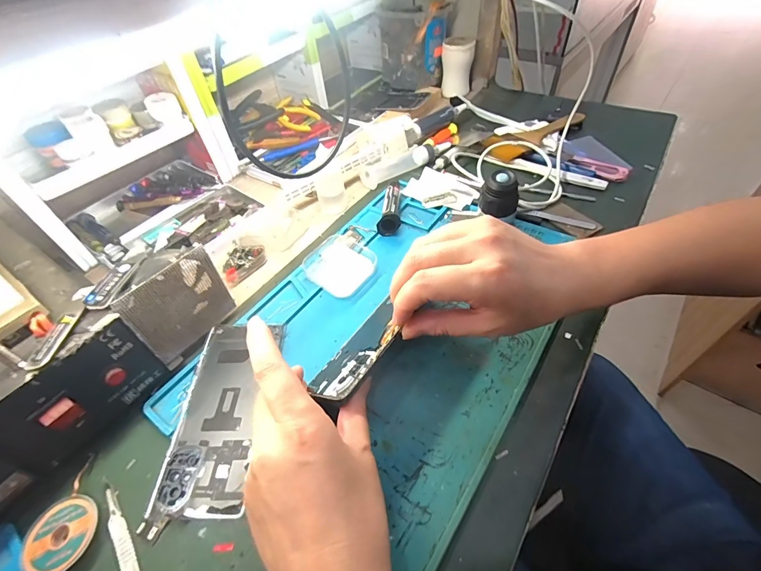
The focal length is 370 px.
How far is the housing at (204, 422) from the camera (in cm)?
28.7
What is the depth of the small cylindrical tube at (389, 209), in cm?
43.3
